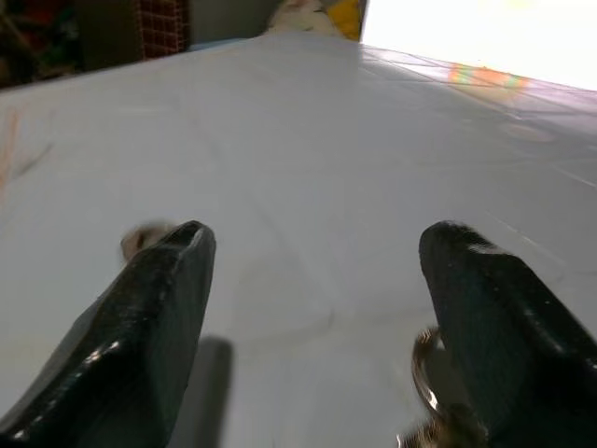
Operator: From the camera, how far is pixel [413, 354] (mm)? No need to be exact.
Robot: 118
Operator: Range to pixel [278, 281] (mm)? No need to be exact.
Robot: 142
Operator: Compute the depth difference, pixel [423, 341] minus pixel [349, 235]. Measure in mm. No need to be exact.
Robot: -48
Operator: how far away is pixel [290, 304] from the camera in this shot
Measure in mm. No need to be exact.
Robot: 133
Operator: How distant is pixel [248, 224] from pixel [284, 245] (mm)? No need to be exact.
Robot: 22
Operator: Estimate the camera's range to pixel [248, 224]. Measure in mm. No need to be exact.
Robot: 171
